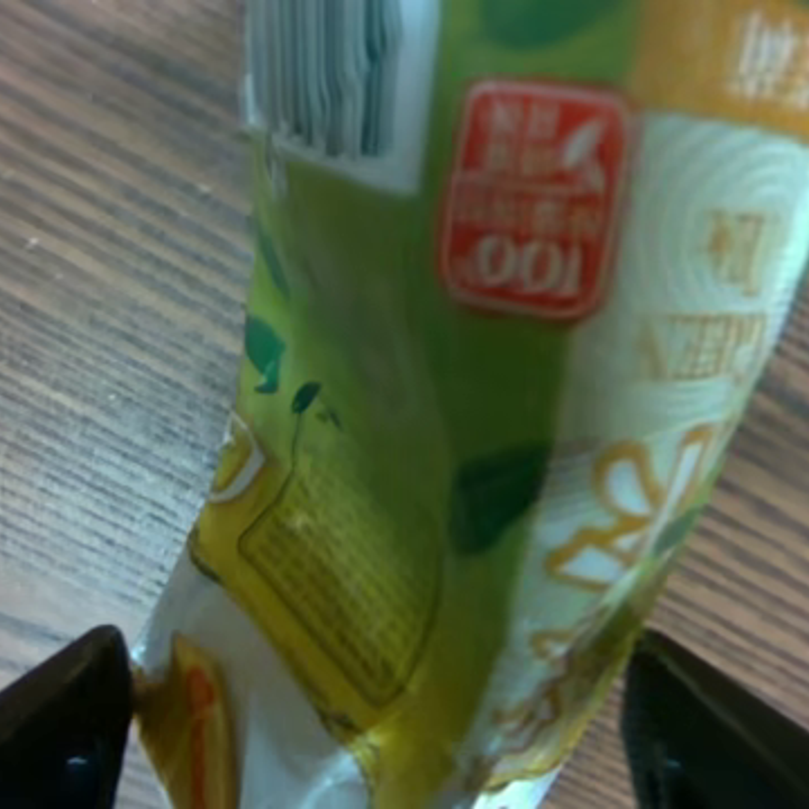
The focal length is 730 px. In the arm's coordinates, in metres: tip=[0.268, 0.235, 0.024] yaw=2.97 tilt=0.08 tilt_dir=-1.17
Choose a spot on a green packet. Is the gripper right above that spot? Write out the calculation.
Green packet: at (556, 167)
Going straight down, the gripper lands at: (371, 669)
Offset right in the picture ≈ 0.014 m
Offset up in the picture ≈ 0.063 m
Picture right, in the arm's axes = (cos(yaw), sin(yaw)) = (cos(2.97), sin(2.97)) = (-0.985, 0.171)
Picture up, in the arm's axes = (-sin(yaw), cos(yaw)) = (-0.171, -0.985)
Move = offset right × picture right + offset up × picture up = 0.014 × (-0.985, 0.171) + 0.063 × (-0.171, -0.985) = (-0.025, -0.060) m
Target = tip + move = (0.268, 0.235) + (-0.025, -0.060) = (0.243, 0.175) m
Length of the move = √((-0.025)² + (-0.060)²) = 0.065 m
Lined up (within 0.02 m)? 0.065 ≥ 0.02, so no
